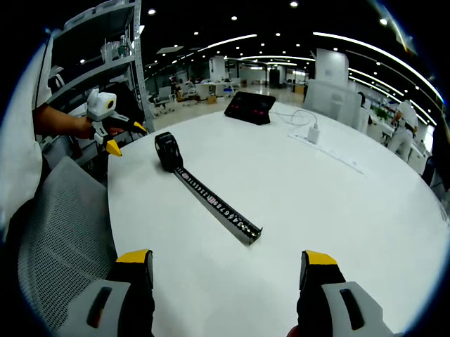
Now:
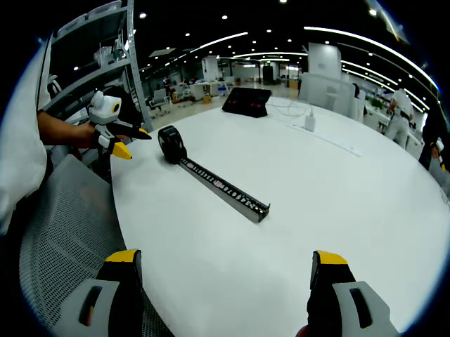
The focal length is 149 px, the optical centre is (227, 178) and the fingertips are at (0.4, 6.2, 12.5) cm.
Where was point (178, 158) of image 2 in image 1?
[173, 166]
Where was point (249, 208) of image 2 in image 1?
[240, 229]
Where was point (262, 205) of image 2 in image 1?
[254, 227]
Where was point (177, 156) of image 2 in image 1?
[173, 165]
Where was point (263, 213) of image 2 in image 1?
[254, 236]
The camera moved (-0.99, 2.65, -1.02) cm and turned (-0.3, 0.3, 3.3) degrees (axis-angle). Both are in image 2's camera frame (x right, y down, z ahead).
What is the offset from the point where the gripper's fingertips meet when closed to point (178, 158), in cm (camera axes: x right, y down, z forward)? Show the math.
Match in image 1: (173, 166)
Lens distortion: too large to triangulate
Estimated depth ≈ 33.7 cm
Right of the camera ≈ -11.6 cm
Down from the camera ≈ -4.7 cm
Offset = (right, down, depth) - fingertips = (-11.6, -4.7, 33.7) - (0.4, 6.2, 12.5) = (-12.0, -10.9, 21.2) cm
Between the fingers? no
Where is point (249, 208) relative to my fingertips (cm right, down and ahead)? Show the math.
Match in image 1: (240, 229)
Lens distortion: too large to triangulate
Estimated depth ≈ 21.3 cm
Right of the camera = (x - centre x) · depth / focal length = (249 - 227) · 21.3 / 149 = 3.1 cm
Down from the camera = (y - centre y) · depth / focal length = (208 - 178) · 21.3 / 149 = 4.3 cm
Offset = (right, down, depth) - fingertips = (3.1, 4.3, 21.3) - (0.4, 6.2, 12.5) = (2.7, -1.9, 8.8) cm
Between the fingers? no
